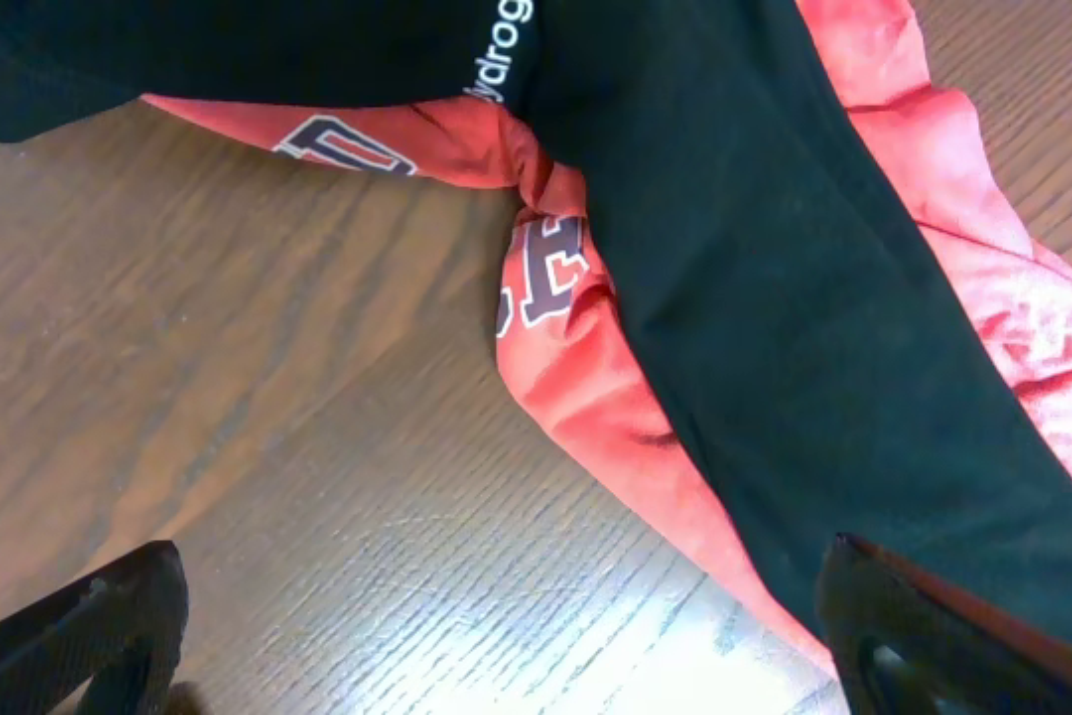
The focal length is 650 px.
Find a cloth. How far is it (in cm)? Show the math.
Pixel: (1055, 330)
Endpoints: (573, 455), (923, 43)
Size in pixels = √((923 − 573)² + (455 − 43)²) = 541 px
Real size ≈ 21.1 cm
Distance from the camera = focal length × real size / size in pixels = 650 × 21.1 / 541 = 25.4 cm
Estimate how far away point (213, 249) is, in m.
0.248
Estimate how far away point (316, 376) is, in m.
0.249
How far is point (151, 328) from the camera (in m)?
0.247
